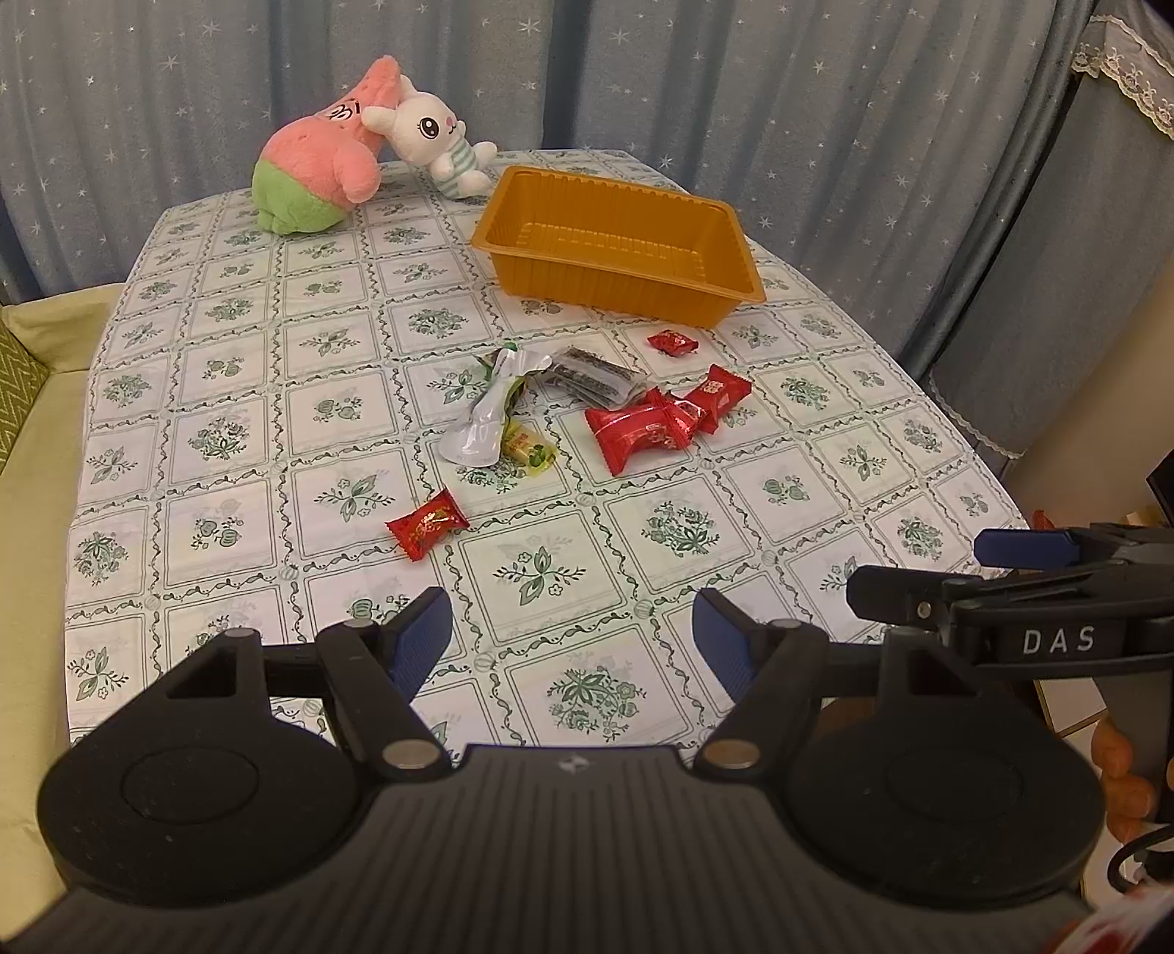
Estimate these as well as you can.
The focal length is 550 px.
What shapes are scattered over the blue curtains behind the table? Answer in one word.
Stars
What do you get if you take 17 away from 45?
28
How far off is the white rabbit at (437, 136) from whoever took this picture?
That's 56.6 cm.
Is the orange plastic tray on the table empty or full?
It's empty
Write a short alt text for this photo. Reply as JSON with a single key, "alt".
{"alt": "A gripper faces a table with a floral cloth, holding wrapped snacks, an orange plastic tray and two plush toys in front of blue curtains."}
